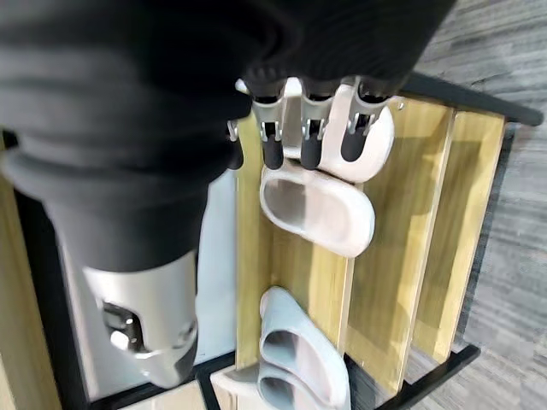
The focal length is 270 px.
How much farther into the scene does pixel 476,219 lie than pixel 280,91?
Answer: 14.8 in
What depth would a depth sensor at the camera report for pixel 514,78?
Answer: 19.1 in
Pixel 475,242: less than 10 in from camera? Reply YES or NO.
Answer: NO
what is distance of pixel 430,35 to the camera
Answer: 2.5 in
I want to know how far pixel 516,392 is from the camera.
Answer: 20.5 in
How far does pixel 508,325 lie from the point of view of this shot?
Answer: 20.9 in
